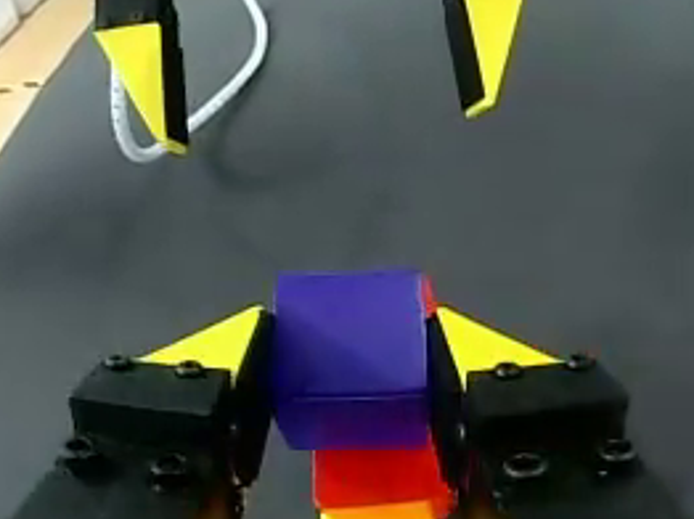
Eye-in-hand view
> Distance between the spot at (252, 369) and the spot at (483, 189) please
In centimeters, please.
Looks like 25.0 centimeters.
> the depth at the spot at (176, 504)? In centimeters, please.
That's 6.4 centimeters.
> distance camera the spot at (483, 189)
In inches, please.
Depth: 12.6 inches.
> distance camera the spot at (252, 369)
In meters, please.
Roughly 0.096 meters.
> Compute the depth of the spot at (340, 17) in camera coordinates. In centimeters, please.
It's roughly 46.5 centimeters from the lens.
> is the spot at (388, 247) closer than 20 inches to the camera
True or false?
True
